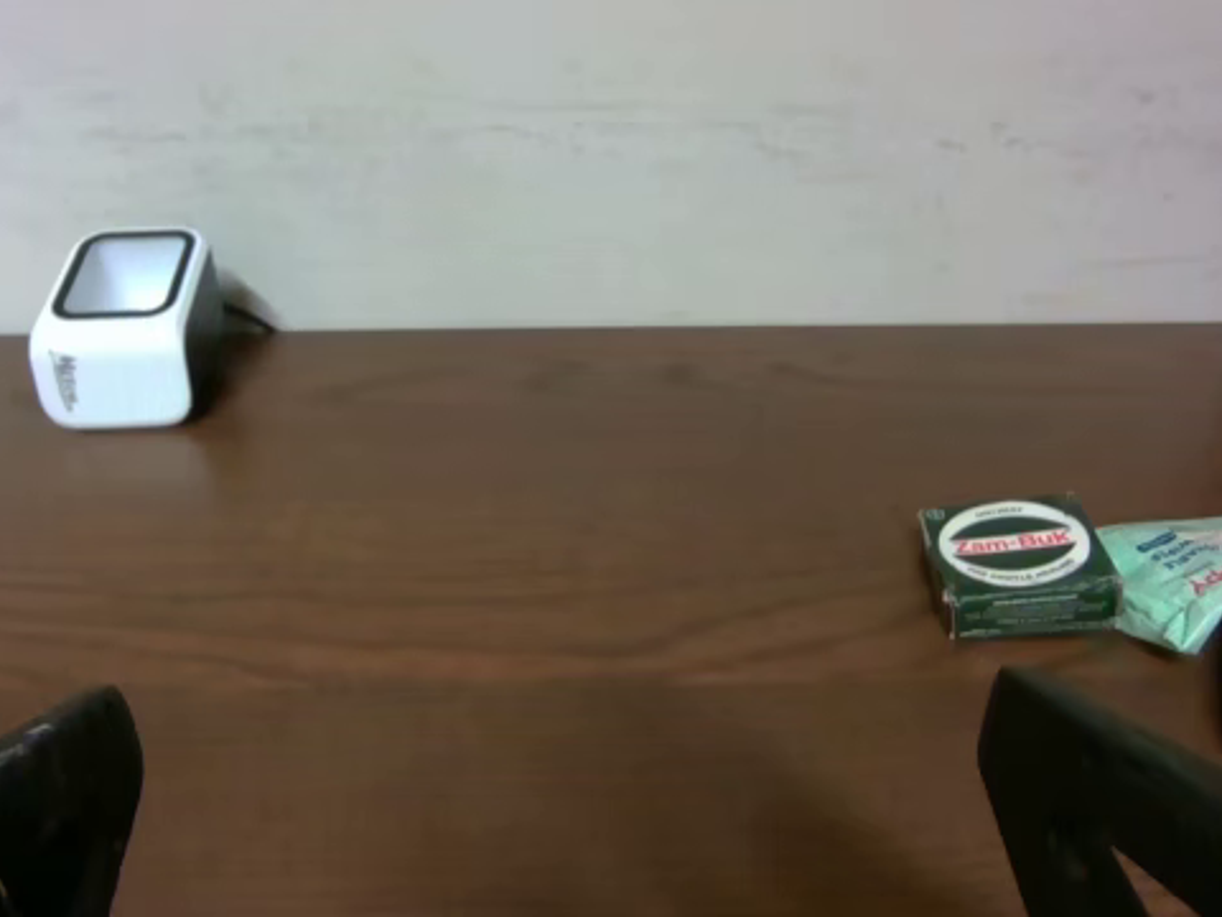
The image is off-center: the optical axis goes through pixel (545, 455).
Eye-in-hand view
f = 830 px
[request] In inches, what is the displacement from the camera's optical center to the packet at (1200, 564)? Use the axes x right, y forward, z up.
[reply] (10.7, 13.3, -1.8)
